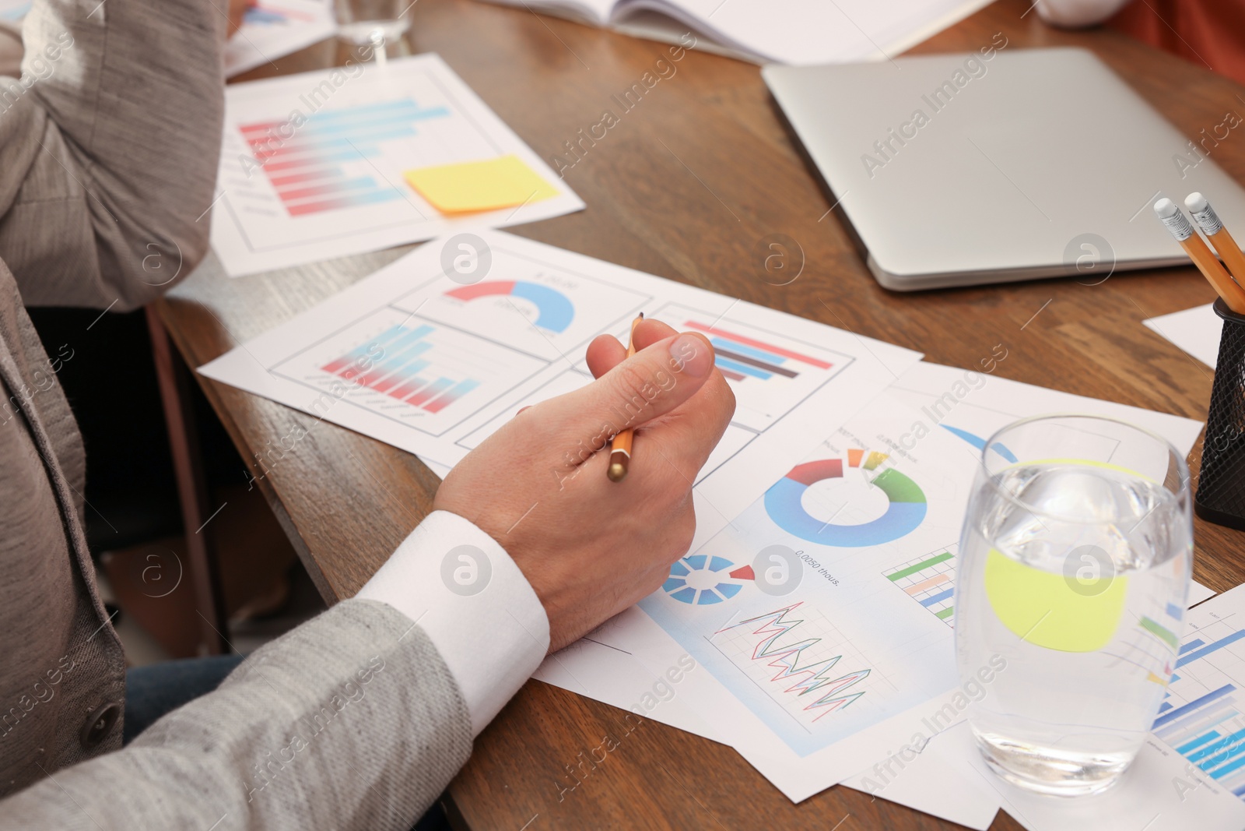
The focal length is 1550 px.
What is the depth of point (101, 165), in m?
0.769
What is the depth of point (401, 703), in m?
0.528
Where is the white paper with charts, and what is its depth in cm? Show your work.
Pixel: (538, 357)
Edge pixels: (205, 367), (902, 371)
Apparent size = sqrt((902 - 205)**2 + (371 - 367)**2) = 697 px
Real size ~ 32.3 cm
Depth = focal length * real size / apparent size = 1550 * 32.3 / 697 = 71.8 cm
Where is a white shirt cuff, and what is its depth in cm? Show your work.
Pixel: (468, 608)
Edge pixels: (416, 529), (518, 688)
Apparent size = sqrt((518 - 416)**2 + (688 - 529)**2) = 189 px
Real size ~ 6.7 cm
Depth = focal length * real size / apparent size = 1550 * 6.7 / 189 = 54.9 cm
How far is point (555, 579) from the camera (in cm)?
55.5
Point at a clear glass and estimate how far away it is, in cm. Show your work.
Pixel: (1071, 598)
Edge pixels: (1052, 793), (1089, 419)
Apparent size = sqrt((1089 - 1052)**2 + (793 - 419)**2) = 376 px
Real size ~ 11.6 cm
Depth = focal length * real size / apparent size = 1550 * 11.6 / 376 = 47.8 cm
